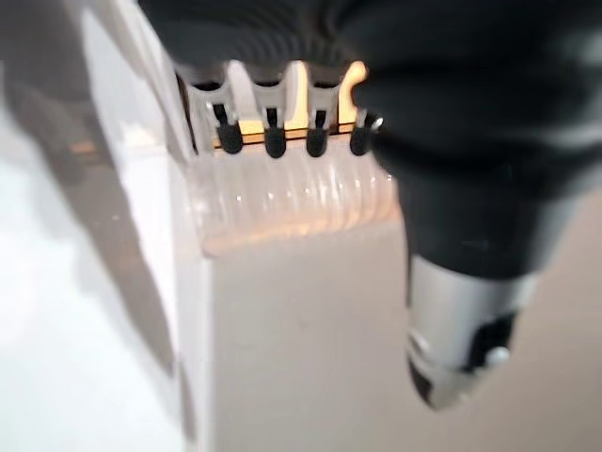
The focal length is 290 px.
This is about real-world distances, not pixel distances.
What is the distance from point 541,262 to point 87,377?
111mm

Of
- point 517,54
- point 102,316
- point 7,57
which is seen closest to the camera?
point 517,54

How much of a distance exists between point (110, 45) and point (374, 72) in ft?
0.489

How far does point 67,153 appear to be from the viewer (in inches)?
3.34

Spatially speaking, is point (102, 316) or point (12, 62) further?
point (102, 316)

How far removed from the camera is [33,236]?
6.5 centimetres

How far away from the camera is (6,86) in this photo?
63mm

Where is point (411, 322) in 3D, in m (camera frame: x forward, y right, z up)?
(0.080, 0.028, -0.021)

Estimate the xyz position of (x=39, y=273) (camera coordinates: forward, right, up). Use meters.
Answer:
(0.066, -0.060, -0.007)

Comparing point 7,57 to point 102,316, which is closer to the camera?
point 7,57

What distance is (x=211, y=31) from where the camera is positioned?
0.069 metres

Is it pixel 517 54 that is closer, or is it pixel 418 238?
pixel 517 54

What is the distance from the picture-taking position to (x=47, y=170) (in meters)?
0.074

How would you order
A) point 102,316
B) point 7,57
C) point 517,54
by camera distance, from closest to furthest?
point 517,54
point 7,57
point 102,316

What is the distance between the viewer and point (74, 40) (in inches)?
3.94

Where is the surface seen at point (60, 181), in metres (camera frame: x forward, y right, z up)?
(0.080, -0.067, 0.017)

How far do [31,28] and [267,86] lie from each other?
0.288 feet

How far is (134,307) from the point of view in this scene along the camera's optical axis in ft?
0.388

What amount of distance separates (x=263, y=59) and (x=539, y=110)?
63 millimetres

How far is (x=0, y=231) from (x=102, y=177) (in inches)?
2.23

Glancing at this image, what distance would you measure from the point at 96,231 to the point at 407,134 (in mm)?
98

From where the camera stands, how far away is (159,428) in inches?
4.89

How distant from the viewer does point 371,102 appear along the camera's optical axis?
0.197 feet
